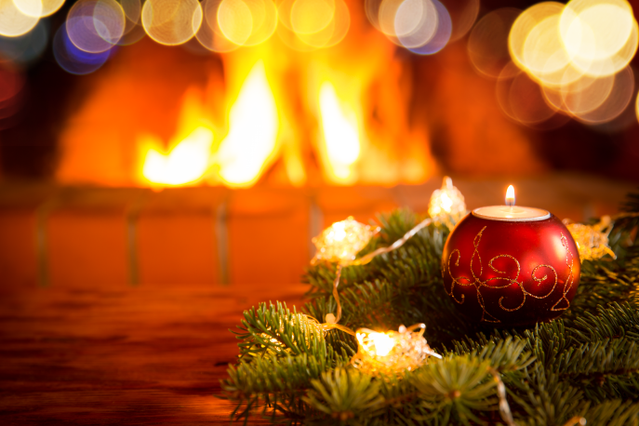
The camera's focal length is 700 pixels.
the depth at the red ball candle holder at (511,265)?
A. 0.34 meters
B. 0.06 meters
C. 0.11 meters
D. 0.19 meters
A
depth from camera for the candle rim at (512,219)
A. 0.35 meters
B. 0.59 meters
A
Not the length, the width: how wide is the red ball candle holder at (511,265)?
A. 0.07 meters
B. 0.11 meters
A
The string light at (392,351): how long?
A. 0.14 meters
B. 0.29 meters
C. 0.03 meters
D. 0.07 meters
C
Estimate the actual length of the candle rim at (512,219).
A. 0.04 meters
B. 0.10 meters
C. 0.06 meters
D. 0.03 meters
A
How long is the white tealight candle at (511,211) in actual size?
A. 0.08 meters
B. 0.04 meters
B
